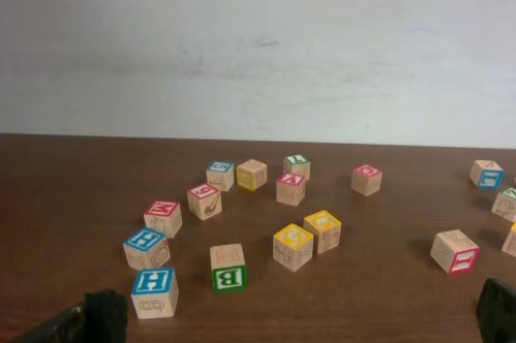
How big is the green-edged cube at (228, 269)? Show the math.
Physical size ~ 4.2 cm
Edge pixels: (225, 244), (231, 290)
Size in the image = sqrt((231 - 225)**2 + (290 - 244)**2) = 46 px
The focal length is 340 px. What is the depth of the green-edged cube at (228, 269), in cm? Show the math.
Distance from the camera = focal length * physical size / size in the image = 340 * 4.2 / 46 = 31.0 cm
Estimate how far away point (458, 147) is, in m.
0.629
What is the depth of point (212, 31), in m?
0.529
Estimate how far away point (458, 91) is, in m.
0.576
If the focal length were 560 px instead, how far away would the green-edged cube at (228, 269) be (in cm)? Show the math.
Distance from the camera = focal length * physical size / size in the image = 560 * 4.2 / 46 = 51.1 cm
